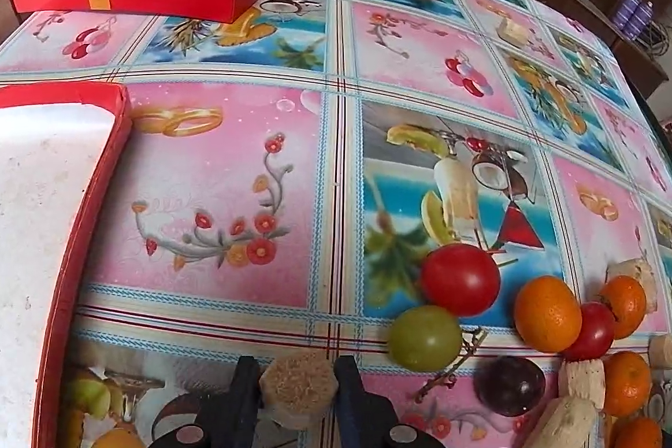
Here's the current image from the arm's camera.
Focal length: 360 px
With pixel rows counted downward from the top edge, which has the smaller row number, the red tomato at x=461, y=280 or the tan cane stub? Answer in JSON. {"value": "the red tomato"}
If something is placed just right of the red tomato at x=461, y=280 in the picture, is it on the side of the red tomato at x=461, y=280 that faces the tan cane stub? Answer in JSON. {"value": "no"}
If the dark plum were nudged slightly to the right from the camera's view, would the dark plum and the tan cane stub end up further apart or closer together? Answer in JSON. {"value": "further apart"}
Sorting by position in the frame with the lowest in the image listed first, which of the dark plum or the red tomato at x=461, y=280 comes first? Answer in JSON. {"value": "the dark plum"}
